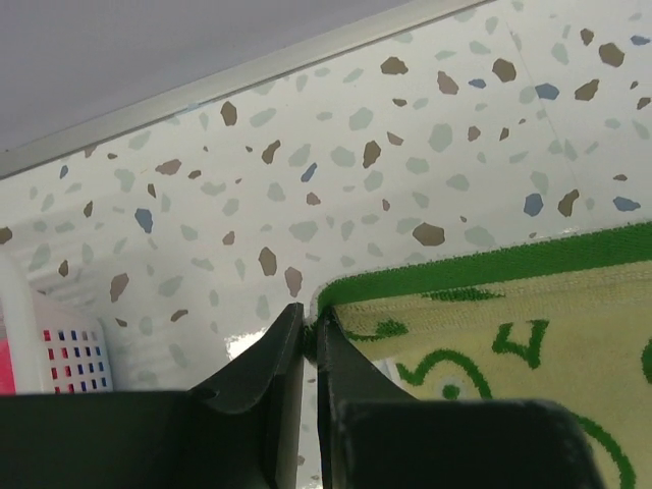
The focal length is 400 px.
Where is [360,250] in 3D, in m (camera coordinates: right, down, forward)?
(0.019, 0.002, 0.273)

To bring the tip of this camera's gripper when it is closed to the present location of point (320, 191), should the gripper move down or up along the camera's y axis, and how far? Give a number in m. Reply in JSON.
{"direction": "up", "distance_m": 0.065}

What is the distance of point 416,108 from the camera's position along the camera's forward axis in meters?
0.284

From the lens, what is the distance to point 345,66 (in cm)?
29.7

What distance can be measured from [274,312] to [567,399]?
0.193 m

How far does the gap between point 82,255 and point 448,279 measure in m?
0.283

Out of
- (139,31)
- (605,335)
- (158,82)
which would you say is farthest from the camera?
(158,82)

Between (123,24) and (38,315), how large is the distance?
202 millimetres

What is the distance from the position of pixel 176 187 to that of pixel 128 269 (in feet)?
0.231

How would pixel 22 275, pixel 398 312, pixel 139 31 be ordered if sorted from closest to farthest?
pixel 398 312, pixel 22 275, pixel 139 31

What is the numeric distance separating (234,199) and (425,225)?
13.8 cm

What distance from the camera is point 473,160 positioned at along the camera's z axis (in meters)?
0.272

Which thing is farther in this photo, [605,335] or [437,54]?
[437,54]

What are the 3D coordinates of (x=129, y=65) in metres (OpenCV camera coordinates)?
(-0.157, -0.141, 0.305)

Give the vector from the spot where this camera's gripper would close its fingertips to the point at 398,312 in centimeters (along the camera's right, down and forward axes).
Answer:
(3.4, 0.1, 0.6)

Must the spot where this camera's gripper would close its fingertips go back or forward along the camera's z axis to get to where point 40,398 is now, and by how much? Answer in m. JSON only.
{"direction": "back", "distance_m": 0.114}

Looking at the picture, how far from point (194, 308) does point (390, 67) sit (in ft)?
0.742

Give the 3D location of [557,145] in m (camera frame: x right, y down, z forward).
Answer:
(0.152, -0.069, 0.266)

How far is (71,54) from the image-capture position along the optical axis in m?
0.281

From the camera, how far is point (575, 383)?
0.239 meters

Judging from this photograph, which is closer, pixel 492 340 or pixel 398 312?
pixel 398 312

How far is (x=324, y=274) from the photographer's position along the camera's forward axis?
27.4cm

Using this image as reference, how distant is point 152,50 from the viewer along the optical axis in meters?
0.297

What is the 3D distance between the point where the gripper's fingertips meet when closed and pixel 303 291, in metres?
0.127

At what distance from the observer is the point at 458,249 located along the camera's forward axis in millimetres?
264

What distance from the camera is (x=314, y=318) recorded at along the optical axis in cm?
12.9
